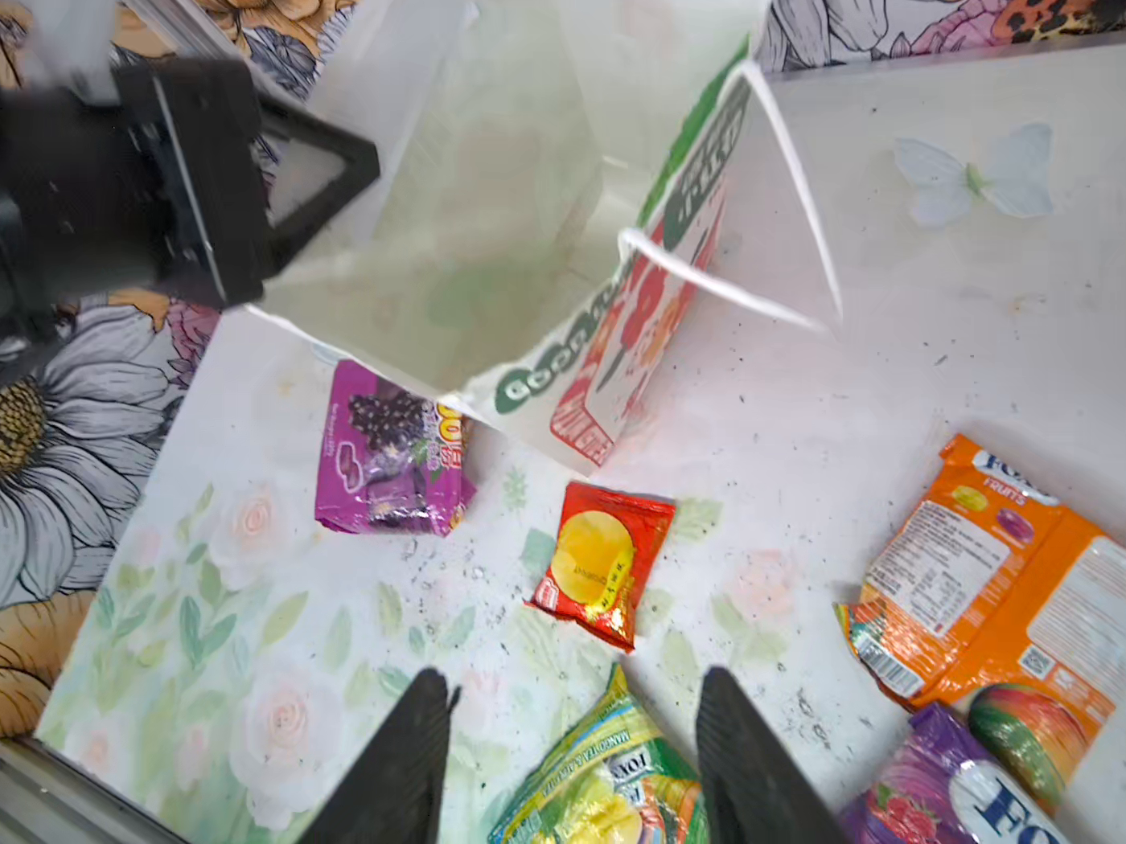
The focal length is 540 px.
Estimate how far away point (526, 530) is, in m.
0.43
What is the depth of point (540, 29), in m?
0.29
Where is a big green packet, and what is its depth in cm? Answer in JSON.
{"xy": [614, 788], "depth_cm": 32.6}
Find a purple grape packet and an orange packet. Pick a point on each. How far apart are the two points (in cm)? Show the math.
Purple grape packet: at (394, 484), depth ≈ 42.2 cm
Orange packet: at (1005, 617), depth ≈ 28.5 cm
Gap across the image ≈ 36.9 cm
Depth gap = 42.2 − 28.5 = 13.7 cm
Distance = √(gap across the image² + depth gap²) = √(36.9² + 13.7²) = 39.4 cm
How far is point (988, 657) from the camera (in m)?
0.28
